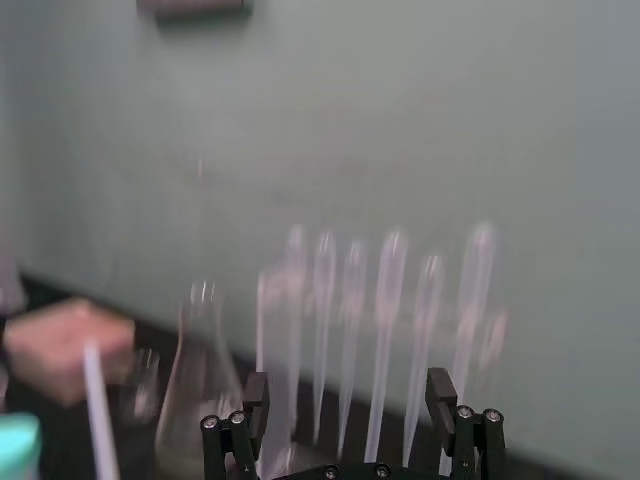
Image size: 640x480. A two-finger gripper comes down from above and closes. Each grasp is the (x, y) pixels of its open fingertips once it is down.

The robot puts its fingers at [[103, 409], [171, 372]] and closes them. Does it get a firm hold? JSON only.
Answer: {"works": true}

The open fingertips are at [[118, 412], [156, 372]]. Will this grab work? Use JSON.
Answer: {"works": true}

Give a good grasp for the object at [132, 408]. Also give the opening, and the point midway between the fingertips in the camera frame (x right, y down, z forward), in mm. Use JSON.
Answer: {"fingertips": [[116, 388], [168, 395]], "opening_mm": 57, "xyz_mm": [-191, 153, 410]}

